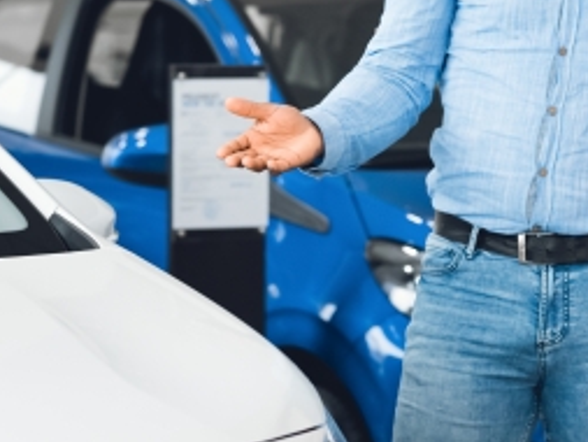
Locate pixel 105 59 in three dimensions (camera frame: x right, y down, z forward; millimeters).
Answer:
(-453, -390, 5111)

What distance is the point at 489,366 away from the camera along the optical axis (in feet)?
9.42

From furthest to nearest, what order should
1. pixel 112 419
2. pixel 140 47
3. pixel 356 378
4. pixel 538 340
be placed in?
pixel 140 47 > pixel 356 378 > pixel 538 340 > pixel 112 419

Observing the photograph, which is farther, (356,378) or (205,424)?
(356,378)

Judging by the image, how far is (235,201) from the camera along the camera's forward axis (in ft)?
13.4

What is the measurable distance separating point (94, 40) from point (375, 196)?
50.0 inches

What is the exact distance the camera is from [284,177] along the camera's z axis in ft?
14.2

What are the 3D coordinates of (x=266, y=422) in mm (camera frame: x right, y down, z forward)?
(-29, 214, 2256)

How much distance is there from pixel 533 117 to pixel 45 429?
980 millimetres

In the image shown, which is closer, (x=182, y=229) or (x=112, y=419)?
(x=112, y=419)

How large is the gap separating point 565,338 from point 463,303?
0.15m

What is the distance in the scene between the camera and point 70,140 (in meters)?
5.01

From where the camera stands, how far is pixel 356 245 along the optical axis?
4073 millimetres

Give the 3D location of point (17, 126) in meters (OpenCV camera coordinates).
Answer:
(-0.67, -0.23, 5.18)

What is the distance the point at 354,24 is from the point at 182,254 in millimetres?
952

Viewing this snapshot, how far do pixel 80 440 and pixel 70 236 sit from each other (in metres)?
0.75

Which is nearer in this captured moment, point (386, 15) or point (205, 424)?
point (205, 424)

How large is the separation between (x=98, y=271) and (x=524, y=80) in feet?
2.08

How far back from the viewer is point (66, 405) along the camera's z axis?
7.12ft

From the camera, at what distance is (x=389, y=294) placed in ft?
13.0

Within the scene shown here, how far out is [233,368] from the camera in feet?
7.84

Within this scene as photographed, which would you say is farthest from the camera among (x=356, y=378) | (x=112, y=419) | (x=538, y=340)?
(x=356, y=378)

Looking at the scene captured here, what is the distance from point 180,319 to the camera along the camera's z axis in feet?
8.36
